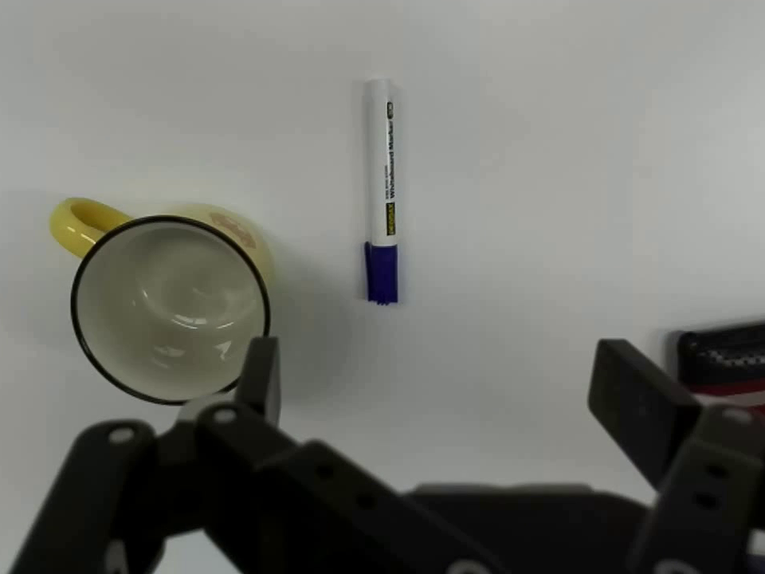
the yellow mug width estimate: 93 mm
